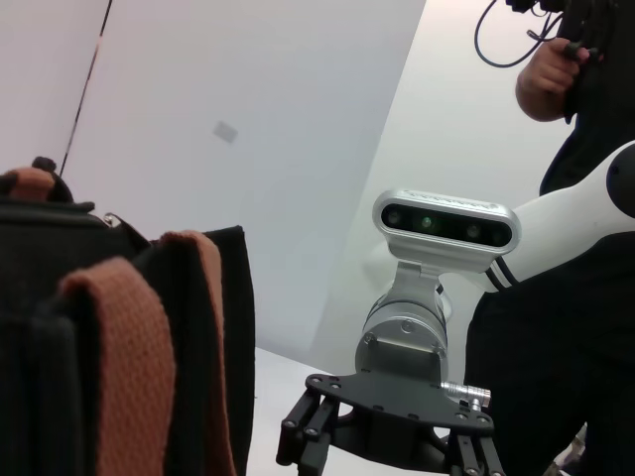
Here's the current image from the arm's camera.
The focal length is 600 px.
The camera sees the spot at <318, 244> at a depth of 85.1 centimetres.
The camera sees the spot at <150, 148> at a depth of 80.0 centimetres.
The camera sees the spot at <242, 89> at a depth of 79.4 centimetres.
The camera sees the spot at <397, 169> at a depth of 149.8 centimetres.
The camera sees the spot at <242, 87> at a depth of 79.4 centimetres.
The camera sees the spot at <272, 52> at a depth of 79.0 centimetres.
